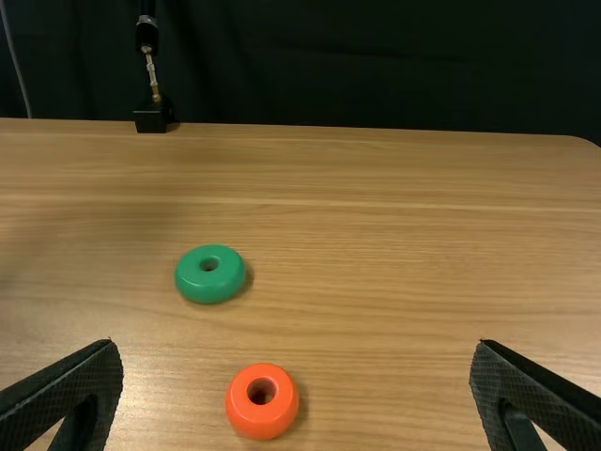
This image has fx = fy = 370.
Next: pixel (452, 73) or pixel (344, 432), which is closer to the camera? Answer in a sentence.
The closer one is pixel (344, 432).
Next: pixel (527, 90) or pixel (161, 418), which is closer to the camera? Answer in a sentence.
The closer one is pixel (161, 418).
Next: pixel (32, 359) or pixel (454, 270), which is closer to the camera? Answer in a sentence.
The closer one is pixel (32, 359).
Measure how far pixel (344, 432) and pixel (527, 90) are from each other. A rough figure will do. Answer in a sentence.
I'd say 672 mm.
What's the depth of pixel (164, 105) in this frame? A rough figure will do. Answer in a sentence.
It's roughly 577 mm from the lens.
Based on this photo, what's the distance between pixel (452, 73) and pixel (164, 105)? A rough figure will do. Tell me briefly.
Just about 491 mm.
